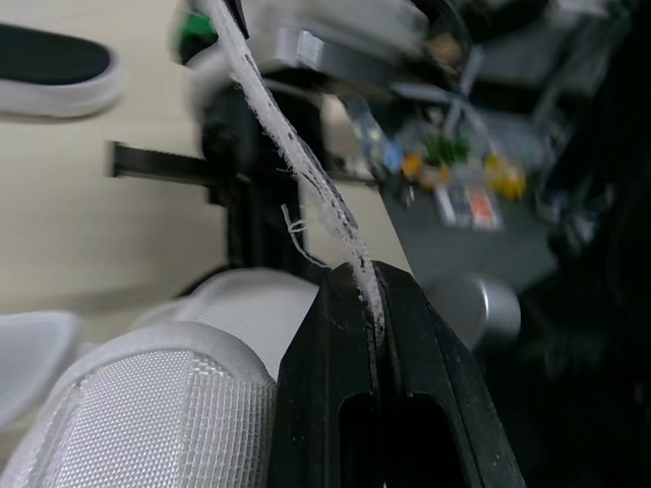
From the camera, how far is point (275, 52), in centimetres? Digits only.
11.7

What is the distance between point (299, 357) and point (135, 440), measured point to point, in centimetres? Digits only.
3.0

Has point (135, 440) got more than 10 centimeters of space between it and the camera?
Nope

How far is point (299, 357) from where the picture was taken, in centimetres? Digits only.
6.6

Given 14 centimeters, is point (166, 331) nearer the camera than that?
Yep

